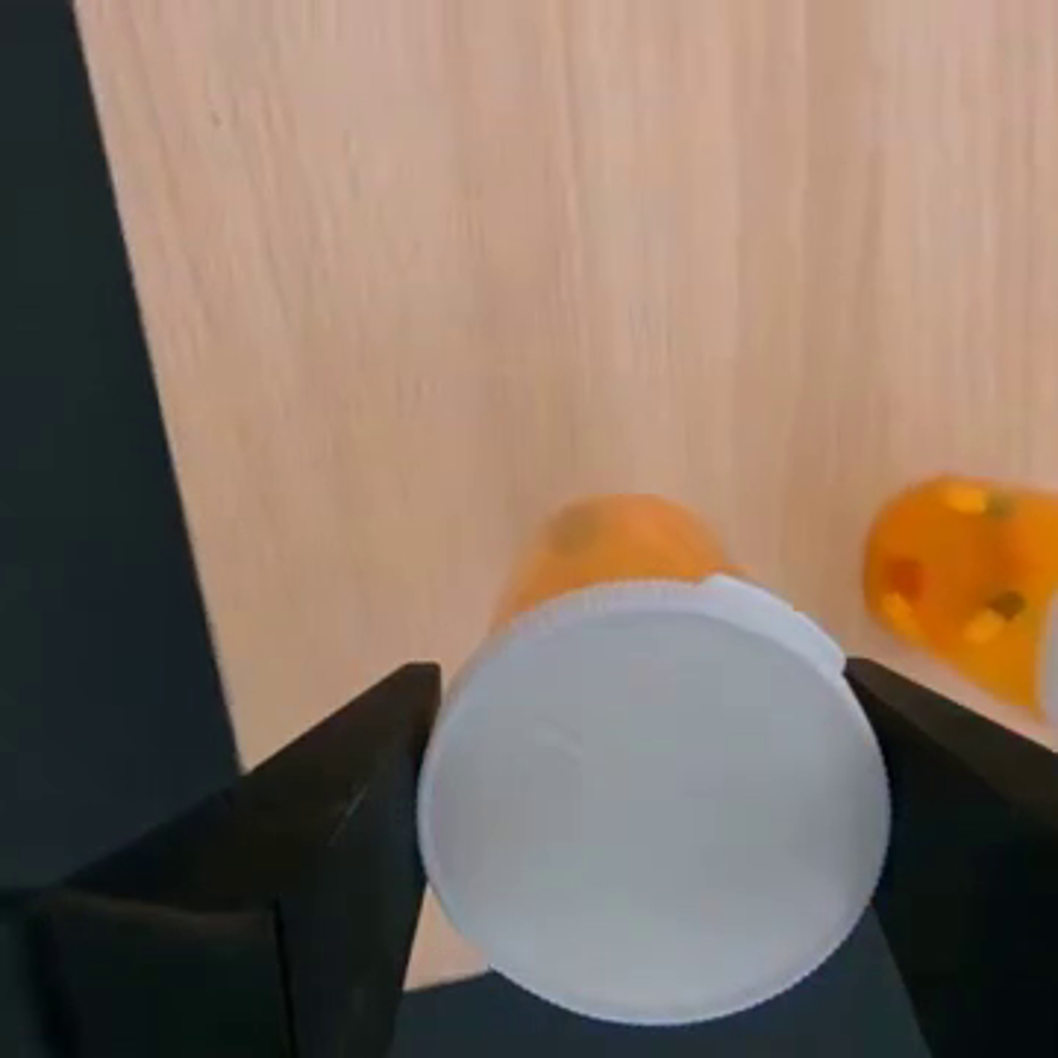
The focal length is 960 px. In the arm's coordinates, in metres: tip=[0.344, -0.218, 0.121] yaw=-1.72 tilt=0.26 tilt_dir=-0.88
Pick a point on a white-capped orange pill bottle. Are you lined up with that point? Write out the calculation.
White-capped orange pill bottle: at (645, 771)
Spot straight below the gripper: (630, 695)
Gap right in the picture: about -0.005 m
Gap up in the picture: about 0.001 m
Picture right, in the arm's axes = (cos(yaw), sin(yaw)) = (cos(-1.72), sin(-1.72)) = (-0.149, -0.989)
Picture up, in the arm's axes = (-sin(yaw), cos(yaw)) = (0.989, -0.149)
Move = gap right * picture right + gap up * picture up = -0.005 * (-0.149, -0.989) + 0.001 * (0.989, -0.149) = (0.002, 0.005) m
New position = tip + move = (0.344, -0.218) + (0.002, 0.005) = (0.346, -0.213) m
Distance to move = sqrt(0.002^2 + 0.005^2) = 0.005 m
Lined up (within 0.02 m)? 0.005 < 0.02, so yes
